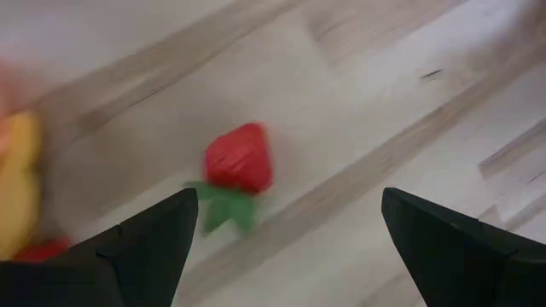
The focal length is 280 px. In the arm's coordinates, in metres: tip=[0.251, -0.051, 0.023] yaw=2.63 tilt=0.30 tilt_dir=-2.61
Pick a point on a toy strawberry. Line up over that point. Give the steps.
Toy strawberry: at (237, 159)
Where the gripper would land: (281, 179)
Offset right in the picture ≈ -0.023 m
Offset up in the picture ≈ 0.014 m
Picture right, in the arm's axes = (cos(yaw), sin(yaw)) = (cos(2.63), sin(2.63)) = (-0.872, 0.490)
Picture up, in the arm's axes = (-sin(yaw), cos(yaw)) = (-0.490, -0.872)
Move = offset right · picture right + offset up · picture up = -0.023 · (-0.872, 0.490) + 0.014 · (-0.490, -0.872) = (0.013, -0.023) m
New position = tip + move = (0.251, -0.051) + (0.013, -0.023) = (0.264, -0.074) m
Length of the move = √(0.013² + (-0.023)²) = 0.026 m
Lined up before the move (within 0.02 m)? 0.026 ≥ 0.02, so no
